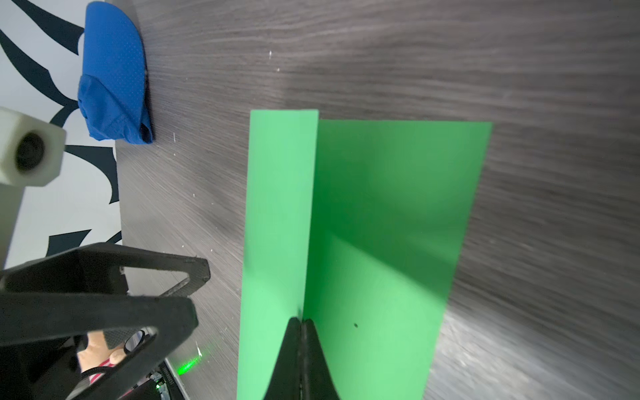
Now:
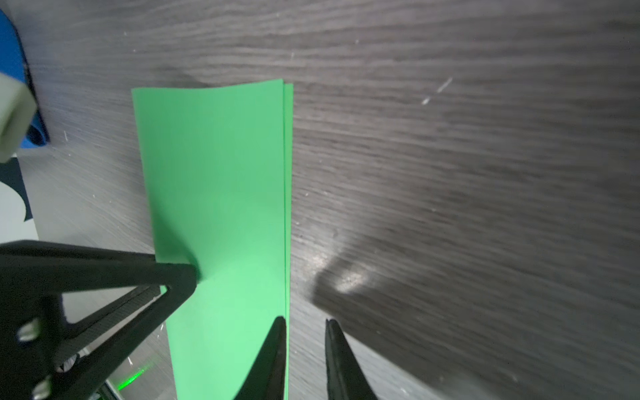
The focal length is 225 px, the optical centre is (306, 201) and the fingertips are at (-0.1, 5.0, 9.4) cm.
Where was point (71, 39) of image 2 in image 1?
[203, 53]
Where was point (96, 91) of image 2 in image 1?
[222, 102]
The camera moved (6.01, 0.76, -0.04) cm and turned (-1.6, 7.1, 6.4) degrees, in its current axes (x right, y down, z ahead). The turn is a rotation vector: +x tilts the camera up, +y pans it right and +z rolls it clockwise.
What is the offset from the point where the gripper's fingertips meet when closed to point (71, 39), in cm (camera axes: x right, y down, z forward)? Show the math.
Match in image 1: (203, 53)
Lens distortion: small
With the camera's turn undone = (203, 53) rotated by (1.6, -7.1, -6.4) degrees = (146, 48)
Disparity in x = 146 − 71 = 75 px
Pixels from centre = 146 − 306 = -160 px
Depth = (focal length × move right − pixels from centre × move ahead) ÷ disparity = (225 × 6.01 − (-160) × (-0.04)) ÷ 75 = (1352.25 − 6.4) ÷ 75 = 1345.85 ÷ 75 = 17.9 cm
Right of the camera ≈ -18.8 cm
Down from the camera ≈ -12.2 cm
Offset = (right, down, depth) − fingertips = (-18.8, -12.2, 17.9) − (-0.1, 5.0, 9.4) = (-18.7, -17.2, 8.5) cm
Between the fingers? no
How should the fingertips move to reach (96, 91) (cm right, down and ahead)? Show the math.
Match in image 1: (222, 102)
Lens distortion: small
With the camera's turn undone = (222, 102) rotated by (1.6, -7.1, -6.4) degrees = (175, 101)
Disparity in x = 175 − 96 = 79 px
Pixels from centre = 175 − 306 = -131 px
Depth = (focal length × move right − pixels from centre × move ahead) ÷ disparity = (225 × 6.01 − (-131) × (-0.04)) ÷ 79 = (1352.25 − 5.24) ÷ 79 = 1347.01 ÷ 79 = 17.1 cm
Right of the camera ≈ -16.0 cm
Down from the camera ≈ -7.9 cm
Offset = (right, down, depth) − fingertips = (-16.0, -7.9, 17.1) − (-0.1, 5.0, 9.4) = (-15.9, -12.9, 7.7) cm
Between the fingers? no
